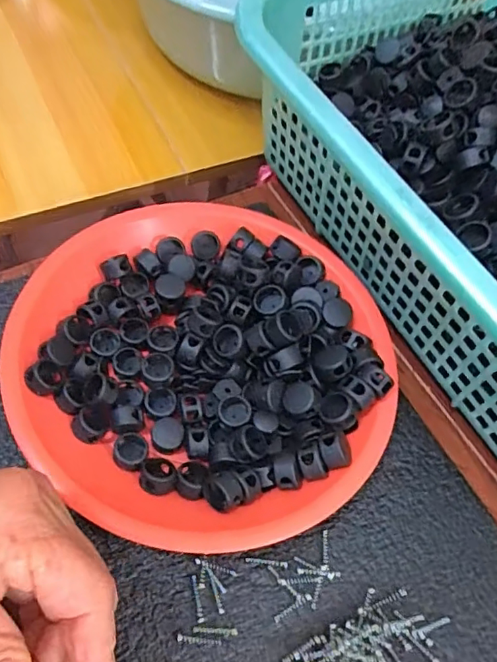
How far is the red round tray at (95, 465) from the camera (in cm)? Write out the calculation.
Opposite edges: (0, 373), (398, 373)
Physical size ≈ 21.1 cm
Size in the image = 398 − 0 = 398 px
Focal length ≈ 530 px
Distance = focal length × physical size ÷ size in the image = 530 × 21.1 ÷ 398 = 28.1 cm
